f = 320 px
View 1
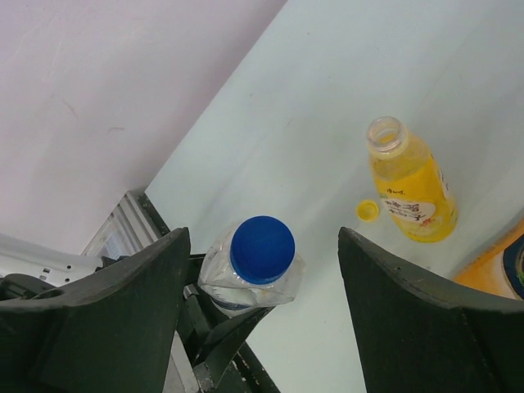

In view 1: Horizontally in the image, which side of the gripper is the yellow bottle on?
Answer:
right
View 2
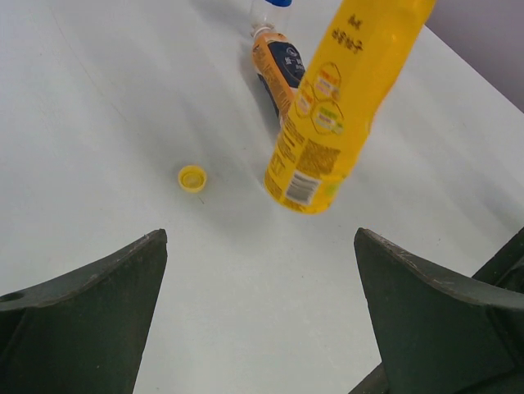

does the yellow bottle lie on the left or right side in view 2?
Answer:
right
